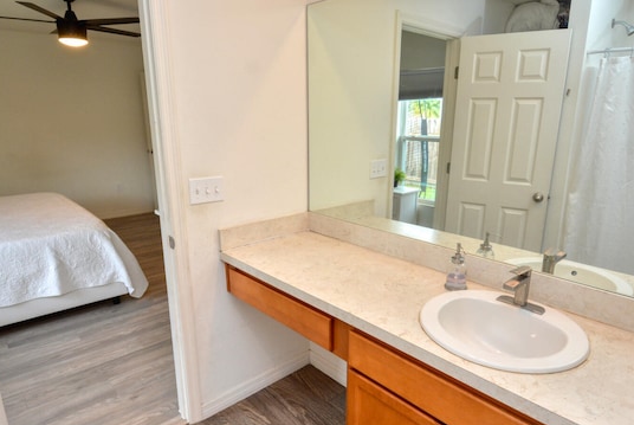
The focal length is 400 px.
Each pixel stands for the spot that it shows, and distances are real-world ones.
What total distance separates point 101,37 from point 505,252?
5.49 metres

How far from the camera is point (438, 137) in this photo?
1691 millimetres

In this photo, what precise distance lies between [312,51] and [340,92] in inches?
9.3

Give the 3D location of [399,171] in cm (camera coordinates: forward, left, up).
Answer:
(184, -39, 19)

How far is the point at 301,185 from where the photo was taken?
207 centimetres

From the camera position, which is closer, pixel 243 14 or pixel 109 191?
pixel 243 14

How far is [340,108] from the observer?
202 centimetres

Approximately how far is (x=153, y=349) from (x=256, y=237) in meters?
1.16

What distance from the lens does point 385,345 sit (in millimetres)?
1154

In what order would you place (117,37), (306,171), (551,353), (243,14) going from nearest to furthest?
(551,353) < (243,14) < (306,171) < (117,37)

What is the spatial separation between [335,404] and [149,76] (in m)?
1.74

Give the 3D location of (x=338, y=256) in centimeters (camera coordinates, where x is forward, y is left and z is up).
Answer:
(174, -10, -19)

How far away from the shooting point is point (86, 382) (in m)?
2.19

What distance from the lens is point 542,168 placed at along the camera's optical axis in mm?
1374

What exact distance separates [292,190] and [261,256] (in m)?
0.44

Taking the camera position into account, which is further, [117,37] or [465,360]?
[117,37]

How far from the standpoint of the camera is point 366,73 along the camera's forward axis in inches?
76.6

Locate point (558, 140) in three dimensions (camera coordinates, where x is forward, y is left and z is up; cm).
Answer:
(131, -82, 24)

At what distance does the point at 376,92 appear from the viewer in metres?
1.91

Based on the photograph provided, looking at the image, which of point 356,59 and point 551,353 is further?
point 356,59

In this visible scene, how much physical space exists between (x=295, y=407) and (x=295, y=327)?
0.74 metres

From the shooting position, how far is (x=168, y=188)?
1624mm

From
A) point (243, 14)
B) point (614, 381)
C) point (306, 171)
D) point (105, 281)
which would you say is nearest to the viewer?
point (614, 381)
